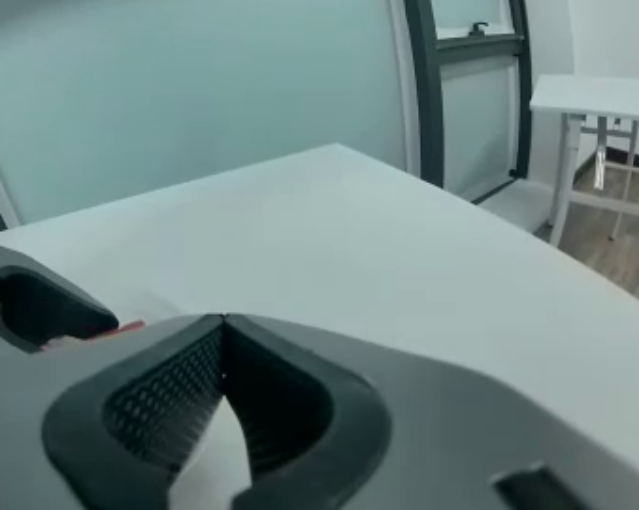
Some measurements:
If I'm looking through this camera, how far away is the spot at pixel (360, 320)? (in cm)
The camera is 22.1 centimetres from the spot at pixel (360, 320).
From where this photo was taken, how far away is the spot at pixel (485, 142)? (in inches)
Depth: 61.7 inches.
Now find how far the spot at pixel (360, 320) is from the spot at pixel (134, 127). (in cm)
~83.2 centimetres
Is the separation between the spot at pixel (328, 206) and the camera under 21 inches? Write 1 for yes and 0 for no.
1
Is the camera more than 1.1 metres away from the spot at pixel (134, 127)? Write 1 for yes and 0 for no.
0
